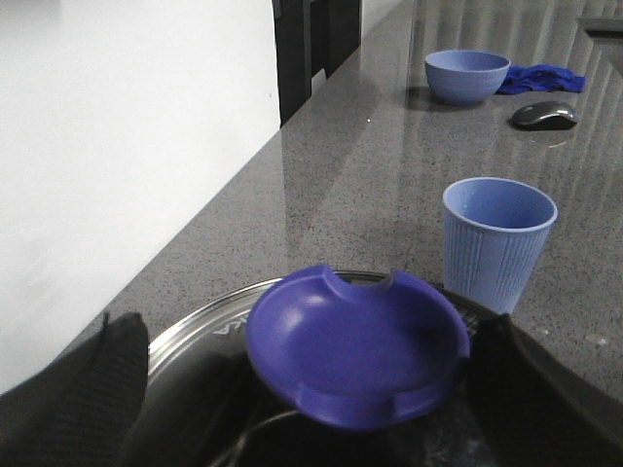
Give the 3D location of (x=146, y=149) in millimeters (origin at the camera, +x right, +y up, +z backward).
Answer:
(-156, 59, -450)

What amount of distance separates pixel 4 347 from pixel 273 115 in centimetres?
51.4

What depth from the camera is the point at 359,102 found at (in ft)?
2.899

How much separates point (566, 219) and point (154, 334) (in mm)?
446

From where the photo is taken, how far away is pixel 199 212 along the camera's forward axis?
21.63 inches

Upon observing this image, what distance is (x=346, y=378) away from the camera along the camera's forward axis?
128 mm

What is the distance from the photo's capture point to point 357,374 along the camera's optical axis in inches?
5.11

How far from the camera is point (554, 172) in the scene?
631mm

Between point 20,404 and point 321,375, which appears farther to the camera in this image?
point 321,375

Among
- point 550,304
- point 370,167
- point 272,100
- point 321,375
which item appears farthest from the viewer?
point 272,100

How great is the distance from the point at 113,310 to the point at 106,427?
1.193 ft

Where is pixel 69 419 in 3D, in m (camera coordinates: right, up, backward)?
(-0.033, -0.028, -0.066)

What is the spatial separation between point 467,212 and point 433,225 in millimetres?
119

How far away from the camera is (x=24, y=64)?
31.5 cm

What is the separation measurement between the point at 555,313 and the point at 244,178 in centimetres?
38.7

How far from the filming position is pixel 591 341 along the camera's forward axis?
38.2 centimetres

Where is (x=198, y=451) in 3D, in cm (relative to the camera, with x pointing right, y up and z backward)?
(-5.1, -10.8, -21.6)

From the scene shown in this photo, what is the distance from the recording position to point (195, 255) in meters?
0.480

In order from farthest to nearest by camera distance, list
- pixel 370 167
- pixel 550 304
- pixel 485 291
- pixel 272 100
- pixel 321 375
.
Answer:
pixel 272 100, pixel 370 167, pixel 550 304, pixel 485 291, pixel 321 375

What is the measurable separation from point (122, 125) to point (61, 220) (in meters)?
0.098

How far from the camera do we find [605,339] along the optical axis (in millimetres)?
384

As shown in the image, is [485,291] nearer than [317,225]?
Yes
